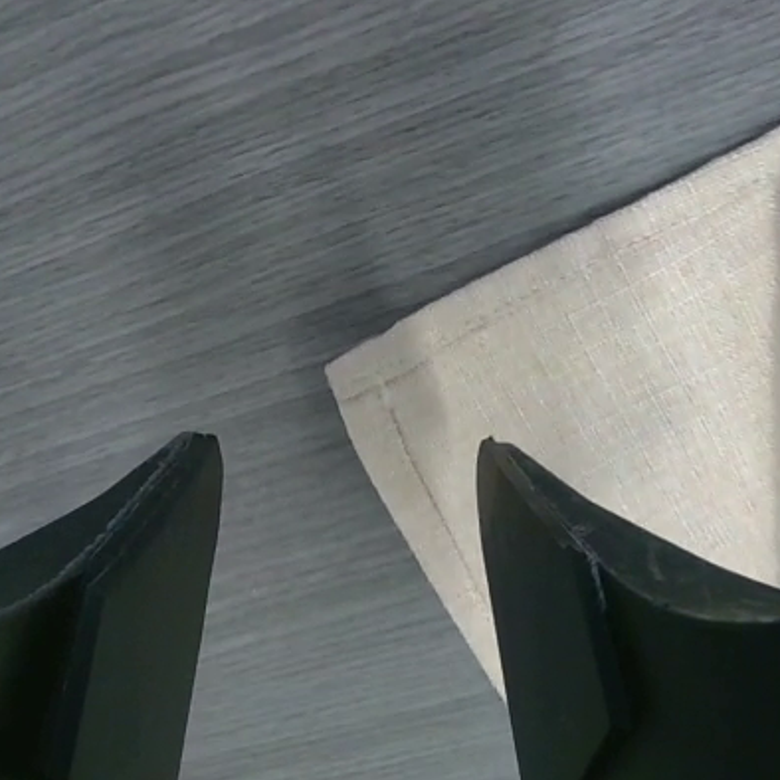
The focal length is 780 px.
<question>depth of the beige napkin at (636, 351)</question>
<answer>176mm.</answer>
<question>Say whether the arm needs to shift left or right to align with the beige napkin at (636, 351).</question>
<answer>Right.</answer>
